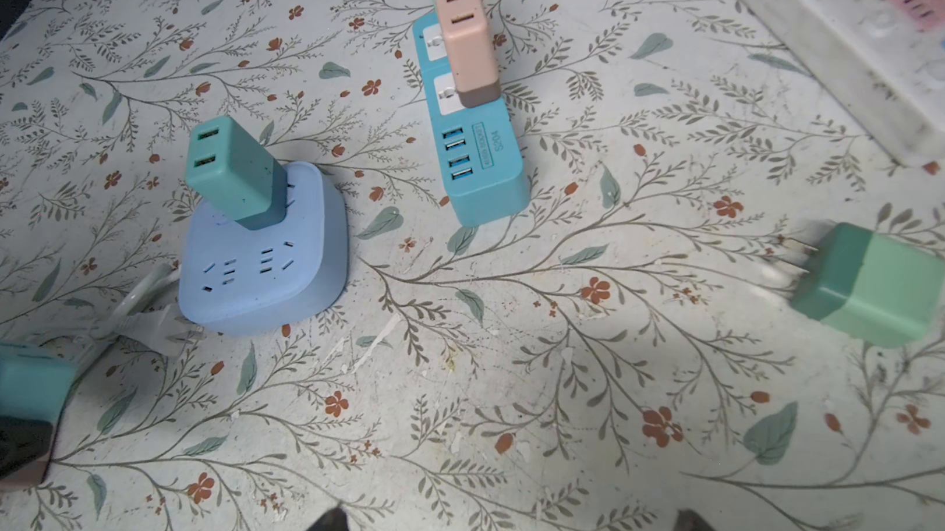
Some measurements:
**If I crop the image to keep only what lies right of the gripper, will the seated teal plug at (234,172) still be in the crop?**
no

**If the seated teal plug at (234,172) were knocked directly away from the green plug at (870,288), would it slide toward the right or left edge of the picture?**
left

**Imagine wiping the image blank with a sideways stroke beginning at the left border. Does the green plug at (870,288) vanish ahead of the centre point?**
no

